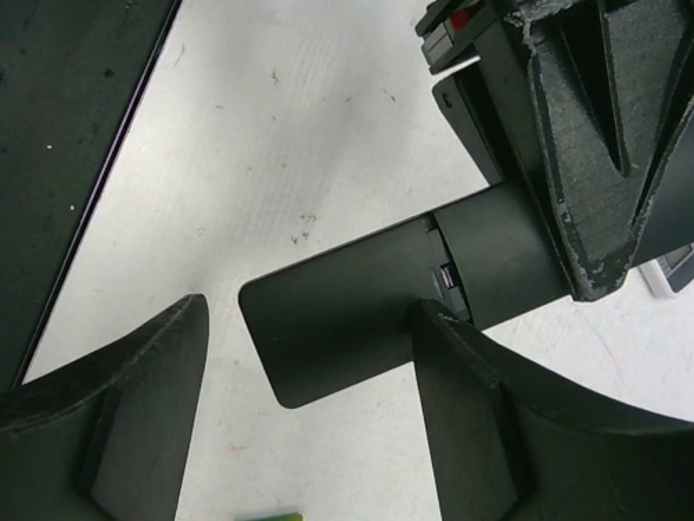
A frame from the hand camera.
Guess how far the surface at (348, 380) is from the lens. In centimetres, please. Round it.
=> 16 centimetres
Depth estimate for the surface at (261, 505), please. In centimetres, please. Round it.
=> 34 centimetres
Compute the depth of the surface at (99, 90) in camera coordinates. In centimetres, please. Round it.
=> 29 centimetres
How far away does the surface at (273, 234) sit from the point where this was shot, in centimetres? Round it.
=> 33 centimetres
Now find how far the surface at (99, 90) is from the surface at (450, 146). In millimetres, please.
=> 224 millimetres
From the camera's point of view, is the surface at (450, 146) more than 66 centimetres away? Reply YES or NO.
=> NO
